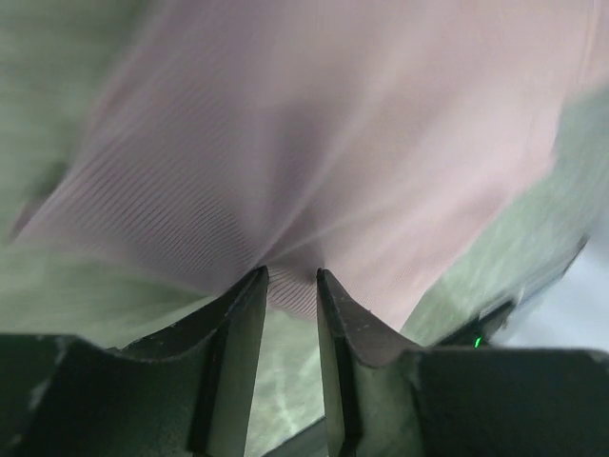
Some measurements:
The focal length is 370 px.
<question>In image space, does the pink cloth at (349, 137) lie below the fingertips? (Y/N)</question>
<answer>N</answer>
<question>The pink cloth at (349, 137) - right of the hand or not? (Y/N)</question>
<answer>Y</answer>
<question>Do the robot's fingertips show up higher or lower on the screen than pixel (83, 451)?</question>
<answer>higher</answer>
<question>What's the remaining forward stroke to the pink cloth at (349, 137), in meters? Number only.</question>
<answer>0.032</answer>
